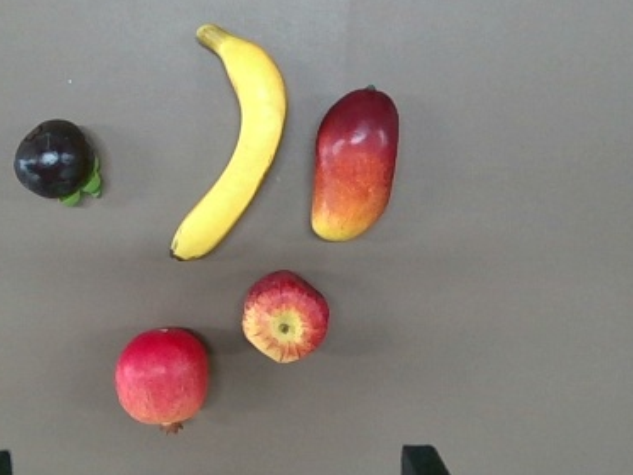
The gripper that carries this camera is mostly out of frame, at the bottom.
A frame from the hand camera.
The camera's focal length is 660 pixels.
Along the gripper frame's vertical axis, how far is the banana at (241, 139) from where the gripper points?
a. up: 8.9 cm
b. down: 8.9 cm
a
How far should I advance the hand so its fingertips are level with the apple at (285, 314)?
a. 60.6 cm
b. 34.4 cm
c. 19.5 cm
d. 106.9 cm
b
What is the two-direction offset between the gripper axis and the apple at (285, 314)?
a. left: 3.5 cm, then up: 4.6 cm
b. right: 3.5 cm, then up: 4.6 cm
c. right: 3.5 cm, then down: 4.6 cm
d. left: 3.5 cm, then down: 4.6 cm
c
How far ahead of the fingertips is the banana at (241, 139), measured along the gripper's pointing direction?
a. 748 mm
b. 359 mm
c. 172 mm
b
